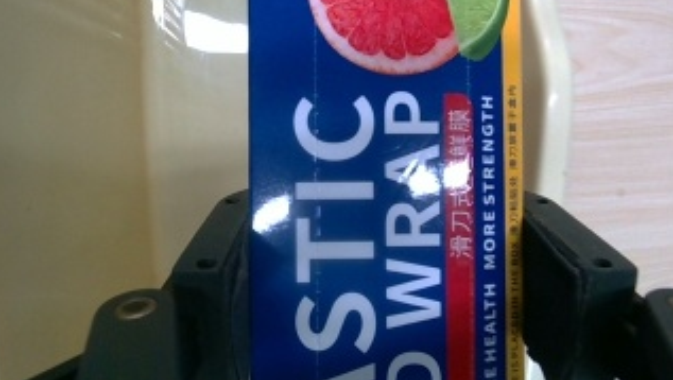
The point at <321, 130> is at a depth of 3.2 inches.
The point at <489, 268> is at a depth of 3.3 inches.
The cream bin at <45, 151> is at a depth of 5.9 inches.
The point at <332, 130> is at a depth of 3.2 inches.
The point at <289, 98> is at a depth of 3.3 inches.
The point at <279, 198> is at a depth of 3.2 inches.
